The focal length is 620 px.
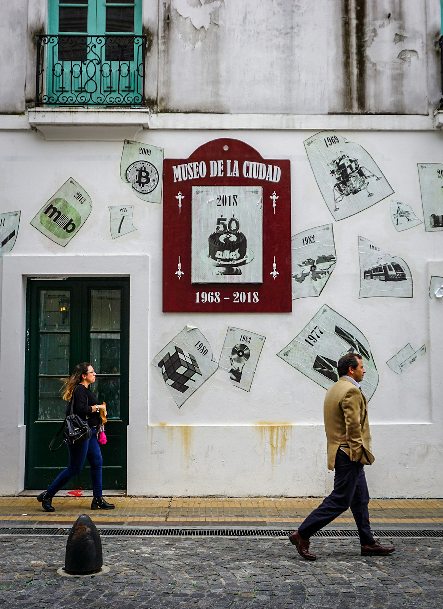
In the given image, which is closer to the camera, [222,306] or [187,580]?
[187,580]

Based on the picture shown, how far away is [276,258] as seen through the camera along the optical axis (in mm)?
8734

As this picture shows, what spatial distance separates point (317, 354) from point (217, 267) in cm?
186

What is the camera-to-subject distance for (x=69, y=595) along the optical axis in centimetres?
490

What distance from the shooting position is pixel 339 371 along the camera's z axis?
618cm

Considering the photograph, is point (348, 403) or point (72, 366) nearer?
point (348, 403)

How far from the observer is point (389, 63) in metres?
8.95

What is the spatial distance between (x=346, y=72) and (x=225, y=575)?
22.7 feet

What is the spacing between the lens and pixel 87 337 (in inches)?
347

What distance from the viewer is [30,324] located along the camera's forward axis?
8.81 meters

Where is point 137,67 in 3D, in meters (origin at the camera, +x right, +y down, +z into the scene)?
(-1.22, -3.41, 8.92)

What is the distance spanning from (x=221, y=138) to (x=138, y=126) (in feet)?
3.88

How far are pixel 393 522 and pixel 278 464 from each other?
5.70ft

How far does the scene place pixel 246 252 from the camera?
28.7ft

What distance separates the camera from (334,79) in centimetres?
888

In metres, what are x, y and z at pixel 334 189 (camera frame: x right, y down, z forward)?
(1.62, -1.65, 8.86)

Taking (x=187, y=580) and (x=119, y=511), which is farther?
(x=119, y=511)

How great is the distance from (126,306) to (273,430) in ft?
8.85

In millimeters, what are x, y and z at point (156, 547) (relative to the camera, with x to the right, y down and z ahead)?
(-651, 2446, 6238)

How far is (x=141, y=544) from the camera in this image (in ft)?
20.8

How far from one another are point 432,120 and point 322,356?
373 centimetres
